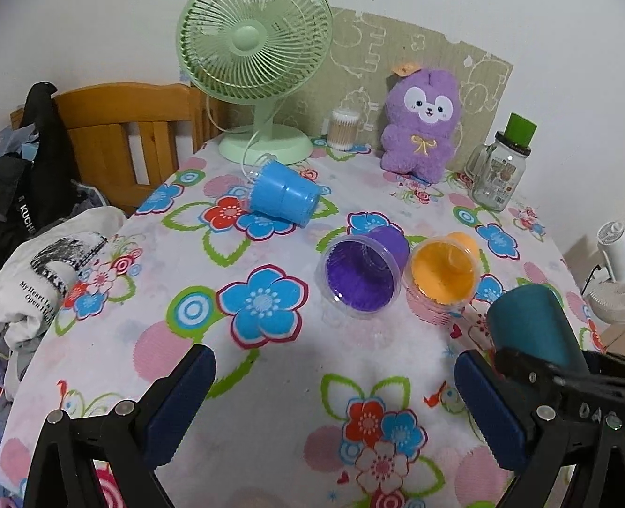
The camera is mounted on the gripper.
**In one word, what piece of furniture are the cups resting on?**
Table

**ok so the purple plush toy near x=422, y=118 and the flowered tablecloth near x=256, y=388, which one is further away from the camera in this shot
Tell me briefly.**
The farther one is the purple plush toy.

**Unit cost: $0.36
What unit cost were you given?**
$0.36 per unit

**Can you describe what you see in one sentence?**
Several colourful cups, a fan, a plush toy and a glass jar stand or lie on a cloth with a bright floral pattern, with black gripper fingers in the foreground.

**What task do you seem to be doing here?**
I seem to be picking up or arranging the colourful cups.

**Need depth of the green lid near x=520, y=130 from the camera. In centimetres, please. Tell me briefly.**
Somewhere near 36.1 cm.

